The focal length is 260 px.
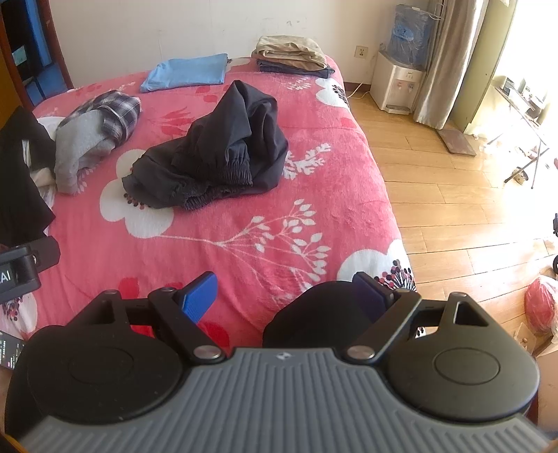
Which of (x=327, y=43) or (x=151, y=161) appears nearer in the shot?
(x=151, y=161)

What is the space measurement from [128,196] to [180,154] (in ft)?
0.48

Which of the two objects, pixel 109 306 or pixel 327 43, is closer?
pixel 109 306

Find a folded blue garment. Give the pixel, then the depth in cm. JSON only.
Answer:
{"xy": [184, 75], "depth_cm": 74.0}

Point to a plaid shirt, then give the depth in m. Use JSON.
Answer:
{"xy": [111, 108], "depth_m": 0.498}

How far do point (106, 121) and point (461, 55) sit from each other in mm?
1559

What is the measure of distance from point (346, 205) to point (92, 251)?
486 mm

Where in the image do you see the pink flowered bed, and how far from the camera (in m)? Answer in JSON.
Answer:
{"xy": [243, 216], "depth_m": 0.442}

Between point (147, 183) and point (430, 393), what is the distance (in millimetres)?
494

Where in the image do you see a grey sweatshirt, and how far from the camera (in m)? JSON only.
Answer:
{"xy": [76, 146], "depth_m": 0.420}

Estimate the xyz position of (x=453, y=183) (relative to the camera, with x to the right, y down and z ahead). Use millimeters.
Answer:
(925, -201, 1202)

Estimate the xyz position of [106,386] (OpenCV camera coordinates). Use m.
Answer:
(-0.039, 0.036, 0.039)

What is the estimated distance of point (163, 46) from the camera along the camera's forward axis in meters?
1.26

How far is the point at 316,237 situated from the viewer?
42.8 cm

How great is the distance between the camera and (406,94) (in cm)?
134.8

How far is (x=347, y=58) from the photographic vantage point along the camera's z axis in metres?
1.39

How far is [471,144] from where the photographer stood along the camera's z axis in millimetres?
1402

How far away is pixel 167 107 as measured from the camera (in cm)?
64.9

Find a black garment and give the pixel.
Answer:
[17,181]

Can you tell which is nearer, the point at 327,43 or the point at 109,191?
the point at 109,191

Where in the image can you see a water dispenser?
[398,83]

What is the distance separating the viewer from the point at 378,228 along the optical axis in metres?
0.44

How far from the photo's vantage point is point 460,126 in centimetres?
140.2
